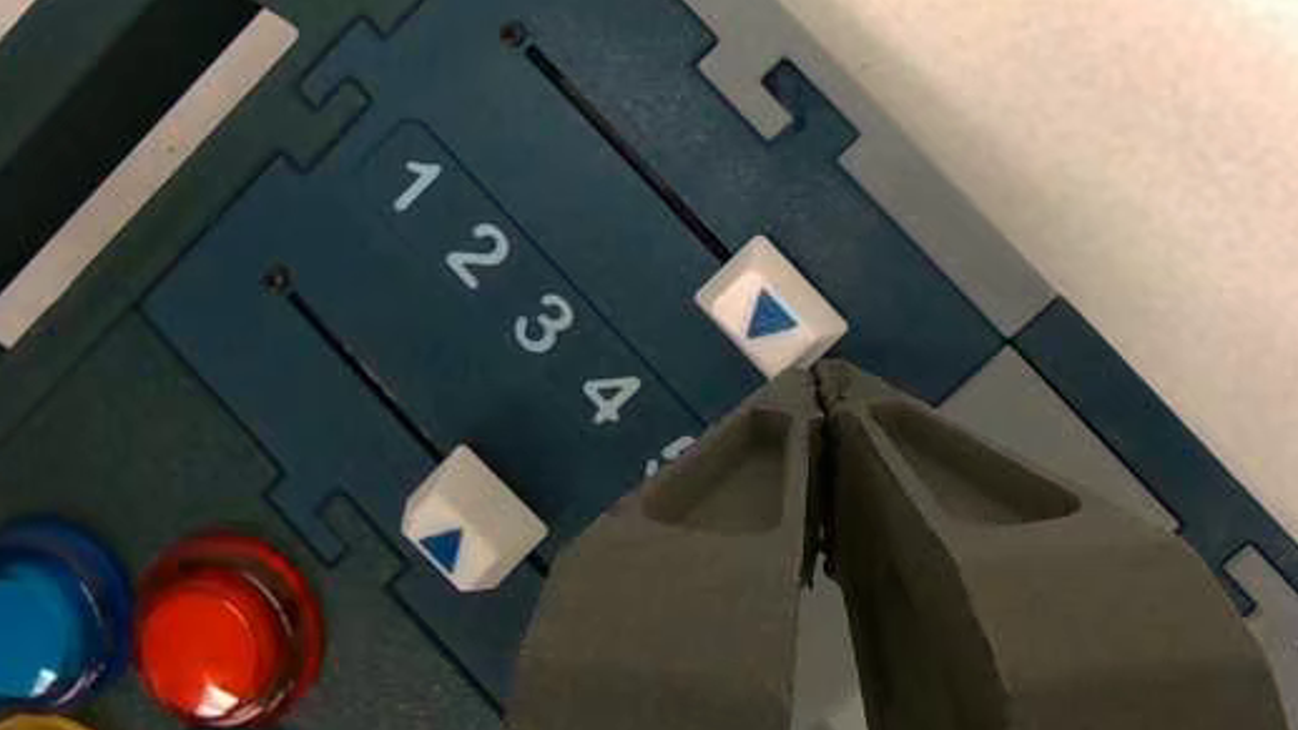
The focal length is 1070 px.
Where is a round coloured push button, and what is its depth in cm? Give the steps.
Position in the image: (214, 638)
Opposite edges: (229, 535), (229, 726)
Span in pixels = 726 - 535 = 191 px
Actual span ≈ 2.9 cm
Distance = focal length · actual span / span in pixels = 1070 · 2.9 / 191 = 16.2 cm
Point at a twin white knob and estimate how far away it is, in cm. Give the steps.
Position in the image: (463, 523)
Opposite edges: (423, 479), (514, 570)
Span in pixels = √((514 - 423)² + (570 - 479)²) = 129 px
Actual span ≈ 1.9 cm
Distance = focal length · actual span / span in pixels = 1070 · 1.9 / 129 = 15.8 cm
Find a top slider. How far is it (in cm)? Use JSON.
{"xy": [774, 307], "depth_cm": 15.4}
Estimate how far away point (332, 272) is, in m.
0.169
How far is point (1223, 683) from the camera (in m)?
0.071
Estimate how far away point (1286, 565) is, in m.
0.157
